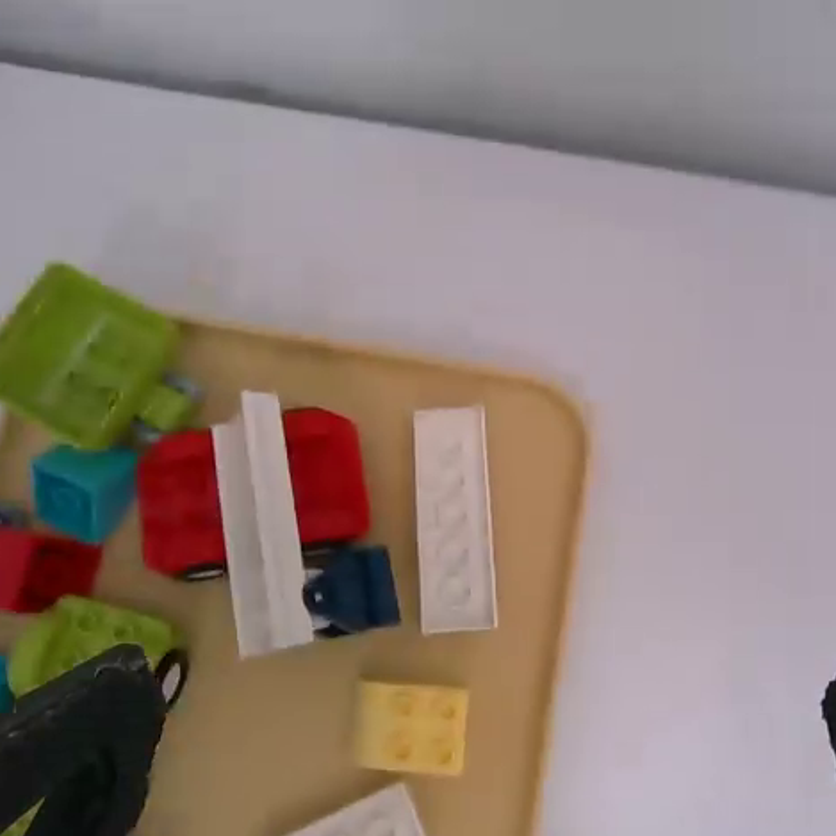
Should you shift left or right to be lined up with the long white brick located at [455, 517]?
left

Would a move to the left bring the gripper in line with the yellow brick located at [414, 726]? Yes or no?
yes

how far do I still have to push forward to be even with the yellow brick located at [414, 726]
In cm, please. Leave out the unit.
12.4

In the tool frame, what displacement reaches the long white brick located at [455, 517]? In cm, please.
left: 1.5; down: 9.3; forward: 18.5

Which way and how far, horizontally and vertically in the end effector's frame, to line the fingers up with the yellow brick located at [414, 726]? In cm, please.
left: 2.9; down: 15.0

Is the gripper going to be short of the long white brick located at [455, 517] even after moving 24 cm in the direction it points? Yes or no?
no

